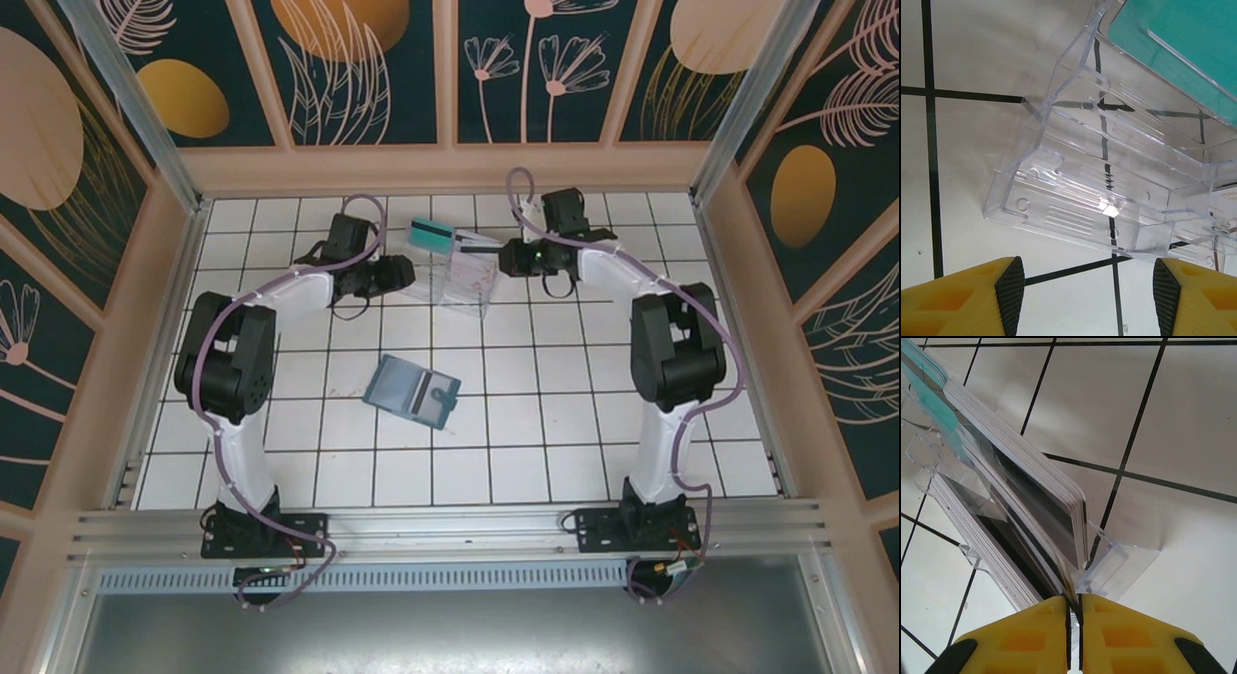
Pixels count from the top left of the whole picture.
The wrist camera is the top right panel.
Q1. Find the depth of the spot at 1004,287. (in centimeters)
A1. 7.6 cm

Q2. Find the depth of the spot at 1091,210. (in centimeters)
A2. 17.3 cm

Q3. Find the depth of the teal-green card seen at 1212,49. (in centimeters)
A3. 10.6 cm

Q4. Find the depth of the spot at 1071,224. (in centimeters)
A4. 16.6 cm

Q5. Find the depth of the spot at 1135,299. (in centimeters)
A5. 18.2 cm

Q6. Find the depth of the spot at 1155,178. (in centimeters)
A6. 20.0 cm

